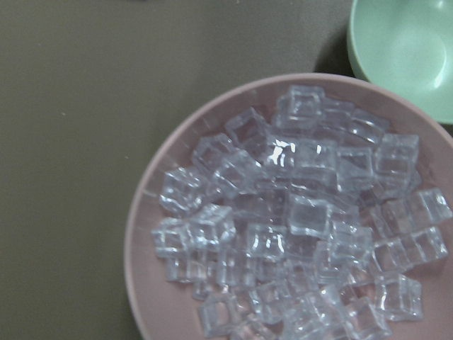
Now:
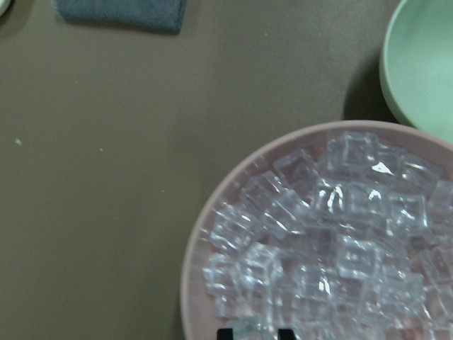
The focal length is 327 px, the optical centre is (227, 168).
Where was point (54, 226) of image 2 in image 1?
[9, 192]
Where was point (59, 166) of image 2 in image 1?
[14, 129]
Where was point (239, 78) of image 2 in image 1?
[204, 43]
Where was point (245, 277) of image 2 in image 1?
[197, 238]
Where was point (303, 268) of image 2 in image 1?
[257, 228]
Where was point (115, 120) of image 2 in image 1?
[75, 82]
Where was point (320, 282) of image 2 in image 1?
[274, 241]
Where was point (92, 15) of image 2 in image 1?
out of view
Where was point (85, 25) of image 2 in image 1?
out of view
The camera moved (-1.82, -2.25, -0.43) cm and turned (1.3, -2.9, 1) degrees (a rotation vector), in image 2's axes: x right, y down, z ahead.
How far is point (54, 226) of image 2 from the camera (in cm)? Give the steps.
In image 1: (9, 192)
Lens distortion: small
Without the rotation = (9, 192) rotated by (-1.3, 2.9, -1) degrees = (32, 202)
Disparity in y = 202 - 226 = -24 px
Pixels from centre = 202 - 168 = 34 px
Depth = (focal length × move down - pixels from centre × move ahead) / disparity = (327 × (-2.25) - 34 × (-0.43)) / (-24) = (-735.75 - (-14.62)) / (-24) = -721.13 / (-24) = 30.0 cm
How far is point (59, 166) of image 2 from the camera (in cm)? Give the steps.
In image 1: (14, 129)
Lens distortion: small
Without the rotation = (14, 129) rotated by (-1.3, 2.9, -1) degrees = (37, 141)
Disparity in y = 141 - 166 = -25 px
Pixels from centre = 141 - 168 = -27 px
Depth = (focal length × move down - pixels from centre × move ahead) / disparity = (327 × (-2.25) - (-27) × (-0.43)) / (-25) = (-735.75 - 11.61) / (-25) = -747.36 / (-25) = 29.9 cm
